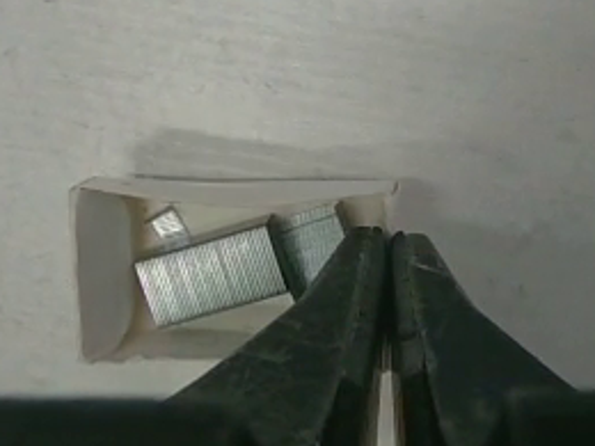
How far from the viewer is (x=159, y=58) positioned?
0.162m

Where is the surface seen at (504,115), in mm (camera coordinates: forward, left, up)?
(152, -36, 19)

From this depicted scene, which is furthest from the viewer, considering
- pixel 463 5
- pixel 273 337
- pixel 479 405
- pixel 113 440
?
pixel 463 5

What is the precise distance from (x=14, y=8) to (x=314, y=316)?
9.5 cm

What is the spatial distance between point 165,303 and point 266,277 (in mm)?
19

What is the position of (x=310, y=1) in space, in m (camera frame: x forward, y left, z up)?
(0.154, -0.002, 0.038)

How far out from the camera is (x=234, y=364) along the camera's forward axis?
91 mm

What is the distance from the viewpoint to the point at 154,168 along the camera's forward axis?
168mm

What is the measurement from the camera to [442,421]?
71mm

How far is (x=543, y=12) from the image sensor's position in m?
0.146

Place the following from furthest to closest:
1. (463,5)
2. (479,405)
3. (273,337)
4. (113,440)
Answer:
1. (463,5)
2. (273,337)
3. (479,405)
4. (113,440)

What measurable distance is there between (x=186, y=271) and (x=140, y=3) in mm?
48

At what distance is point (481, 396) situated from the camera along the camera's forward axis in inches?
3.12

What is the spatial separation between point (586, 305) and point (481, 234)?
23mm

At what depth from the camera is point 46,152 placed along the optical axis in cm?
17.2

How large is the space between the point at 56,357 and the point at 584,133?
0.356ft

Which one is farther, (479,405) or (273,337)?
(273,337)

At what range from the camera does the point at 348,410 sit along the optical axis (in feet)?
0.272

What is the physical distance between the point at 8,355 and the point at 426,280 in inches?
3.98

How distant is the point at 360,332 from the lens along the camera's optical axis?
100mm

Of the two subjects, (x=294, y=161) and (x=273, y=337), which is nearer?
(x=273, y=337)

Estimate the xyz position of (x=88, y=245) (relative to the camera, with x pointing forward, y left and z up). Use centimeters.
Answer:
(16.2, 3.6, -0.4)

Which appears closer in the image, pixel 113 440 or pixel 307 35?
pixel 113 440
